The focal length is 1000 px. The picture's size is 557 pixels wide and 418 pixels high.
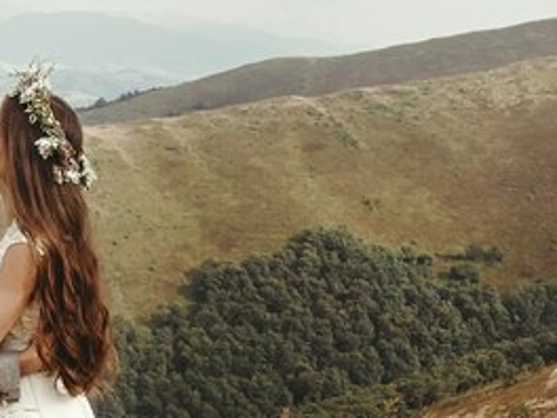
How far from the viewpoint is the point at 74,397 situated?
4.56m

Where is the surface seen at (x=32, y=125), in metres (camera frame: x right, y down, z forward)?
(-1.11, -0.38, 4.45)

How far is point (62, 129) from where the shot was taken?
4465 millimetres

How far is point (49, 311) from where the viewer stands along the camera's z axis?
4.35 meters

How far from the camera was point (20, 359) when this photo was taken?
4.30 m

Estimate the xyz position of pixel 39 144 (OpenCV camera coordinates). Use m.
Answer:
(-1.05, -0.29, 4.33)

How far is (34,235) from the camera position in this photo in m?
4.33

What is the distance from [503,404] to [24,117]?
5465 centimetres

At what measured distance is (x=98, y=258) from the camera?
15.2 feet

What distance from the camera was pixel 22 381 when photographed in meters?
4.41

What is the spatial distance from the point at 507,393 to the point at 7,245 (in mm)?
58036

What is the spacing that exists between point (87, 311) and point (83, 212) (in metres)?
0.46

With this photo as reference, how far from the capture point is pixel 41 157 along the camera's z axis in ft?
14.5

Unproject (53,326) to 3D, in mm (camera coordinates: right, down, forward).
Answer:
(-999, 520, 4362)

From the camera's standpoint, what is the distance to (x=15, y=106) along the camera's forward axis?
14.7 ft
